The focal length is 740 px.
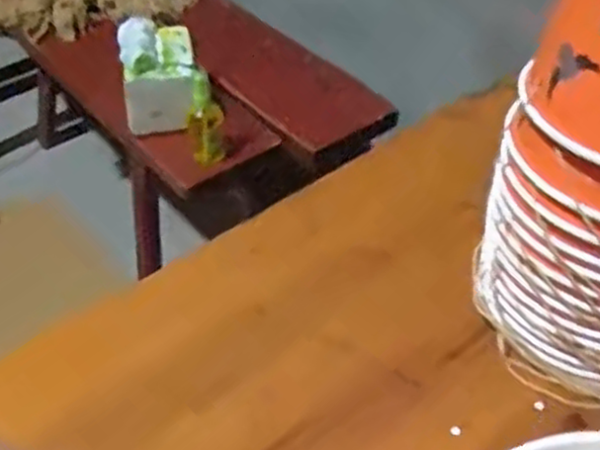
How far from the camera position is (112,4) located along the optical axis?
4.244 ft

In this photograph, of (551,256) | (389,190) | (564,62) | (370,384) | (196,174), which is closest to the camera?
(564,62)

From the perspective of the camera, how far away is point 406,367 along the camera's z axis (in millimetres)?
489

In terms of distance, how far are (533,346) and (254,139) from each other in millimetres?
592

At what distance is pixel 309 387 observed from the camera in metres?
0.485

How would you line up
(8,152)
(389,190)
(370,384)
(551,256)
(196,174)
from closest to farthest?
1. (551,256)
2. (370,384)
3. (389,190)
4. (196,174)
5. (8,152)

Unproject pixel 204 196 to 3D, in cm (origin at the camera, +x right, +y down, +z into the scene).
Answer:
(-13.2, -3.8, 102.3)

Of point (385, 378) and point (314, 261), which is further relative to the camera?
point (314, 261)

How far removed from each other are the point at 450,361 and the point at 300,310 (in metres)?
0.109

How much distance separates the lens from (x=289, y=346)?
0.502 m

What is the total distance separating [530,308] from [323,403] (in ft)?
0.475

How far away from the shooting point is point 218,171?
39.48 inches

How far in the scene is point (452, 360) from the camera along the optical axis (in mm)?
492

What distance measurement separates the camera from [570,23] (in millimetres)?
378

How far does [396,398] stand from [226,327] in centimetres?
12.6

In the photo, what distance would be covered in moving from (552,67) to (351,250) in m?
0.210

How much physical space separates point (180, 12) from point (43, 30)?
233 mm

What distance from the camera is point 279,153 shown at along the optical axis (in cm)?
102.9

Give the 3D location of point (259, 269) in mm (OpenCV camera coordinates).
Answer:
(-29, 33, 536)

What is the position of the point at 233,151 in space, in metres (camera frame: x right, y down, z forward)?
(-0.088, -0.096, 0.994)

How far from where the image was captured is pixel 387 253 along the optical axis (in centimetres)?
55.5

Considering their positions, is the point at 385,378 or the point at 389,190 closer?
the point at 385,378
